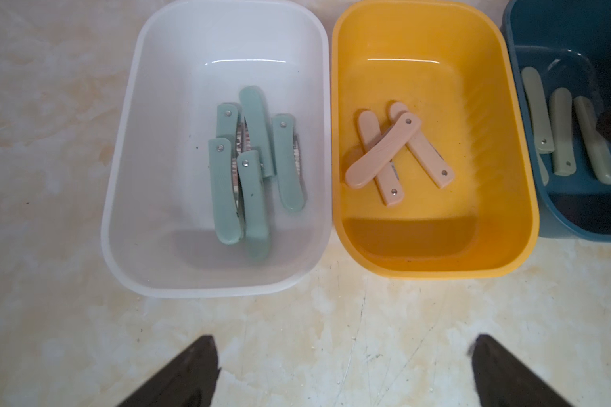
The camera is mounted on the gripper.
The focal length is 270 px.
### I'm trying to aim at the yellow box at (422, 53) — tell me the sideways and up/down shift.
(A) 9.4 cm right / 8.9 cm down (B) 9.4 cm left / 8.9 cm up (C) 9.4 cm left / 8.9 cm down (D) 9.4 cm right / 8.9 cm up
D

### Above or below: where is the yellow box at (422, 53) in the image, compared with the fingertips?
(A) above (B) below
A

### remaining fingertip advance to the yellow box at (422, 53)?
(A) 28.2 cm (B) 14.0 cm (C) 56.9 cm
A

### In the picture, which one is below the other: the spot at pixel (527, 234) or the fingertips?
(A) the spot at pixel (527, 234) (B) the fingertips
B

